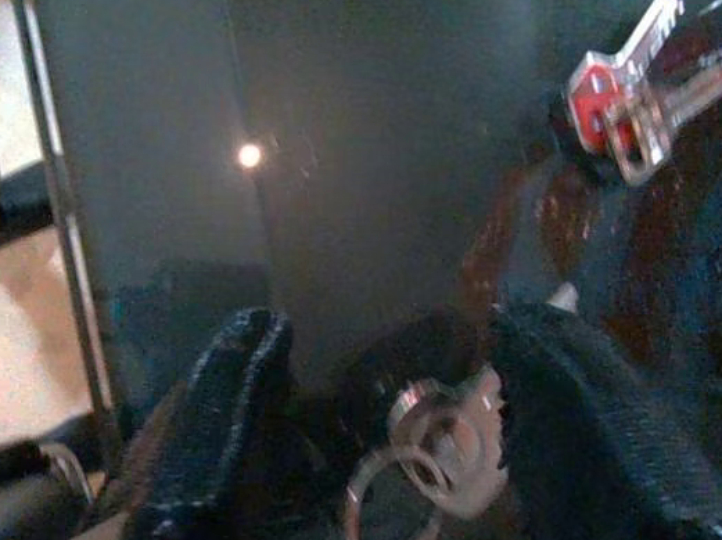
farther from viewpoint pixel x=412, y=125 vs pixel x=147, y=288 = pixel x=412, y=125
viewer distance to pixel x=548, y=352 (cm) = 7.8
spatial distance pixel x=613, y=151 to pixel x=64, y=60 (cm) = 12.0
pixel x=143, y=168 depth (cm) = 11.3
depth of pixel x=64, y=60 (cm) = 11.1
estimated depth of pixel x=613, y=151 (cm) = 13.0
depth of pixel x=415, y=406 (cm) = 12.0
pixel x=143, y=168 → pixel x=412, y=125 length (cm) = 6.1
